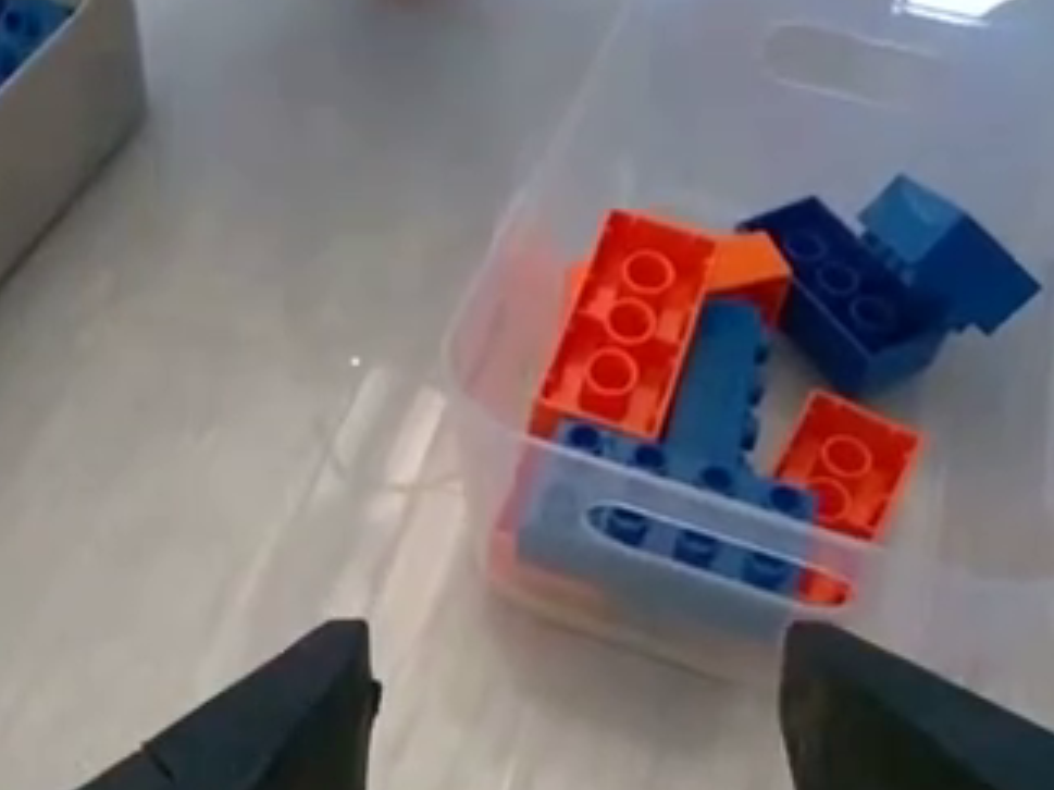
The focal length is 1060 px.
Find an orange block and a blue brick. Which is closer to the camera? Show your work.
Orange block: pixel (624, 334), depth ≈ 27.9 cm
Blue brick: pixel (866, 324), depth ≈ 30.7 cm
Compare the depths: 27.9 < 30.7
Closer: orange block
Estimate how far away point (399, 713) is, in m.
0.266
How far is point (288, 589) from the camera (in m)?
0.286
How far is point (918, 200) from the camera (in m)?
0.311
